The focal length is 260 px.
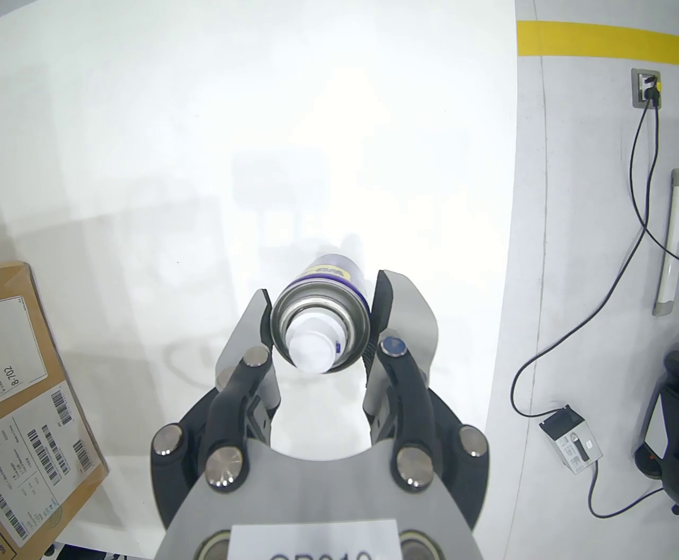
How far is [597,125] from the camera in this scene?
2.199 ft

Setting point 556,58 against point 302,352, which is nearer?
point 302,352

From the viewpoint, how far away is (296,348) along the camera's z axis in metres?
0.087

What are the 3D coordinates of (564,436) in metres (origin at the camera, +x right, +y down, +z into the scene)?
(0.792, 0.524, 0.801)

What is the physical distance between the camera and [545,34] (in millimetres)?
643

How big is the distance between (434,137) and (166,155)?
196mm

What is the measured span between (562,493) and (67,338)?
1.562m

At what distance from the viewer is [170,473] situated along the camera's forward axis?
0.205ft

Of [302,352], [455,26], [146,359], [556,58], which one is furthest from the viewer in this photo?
[556,58]

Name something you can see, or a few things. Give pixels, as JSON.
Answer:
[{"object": "upright purple spray can", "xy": [331, 272]}]

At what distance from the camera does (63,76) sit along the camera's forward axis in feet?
0.564

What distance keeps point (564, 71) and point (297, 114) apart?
0.983m

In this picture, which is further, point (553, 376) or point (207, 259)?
point (553, 376)

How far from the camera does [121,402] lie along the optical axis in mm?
239

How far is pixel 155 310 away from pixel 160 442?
179 mm

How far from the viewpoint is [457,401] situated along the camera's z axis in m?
0.227

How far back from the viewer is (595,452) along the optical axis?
81.7cm

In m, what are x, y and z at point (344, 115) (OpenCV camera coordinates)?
(0.010, -0.115, 0.177)
